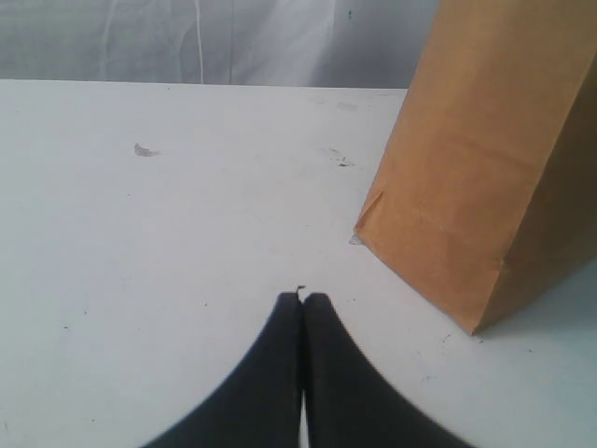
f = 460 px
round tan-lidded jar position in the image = Can't see any round tan-lidded jar
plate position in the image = No plate in this image
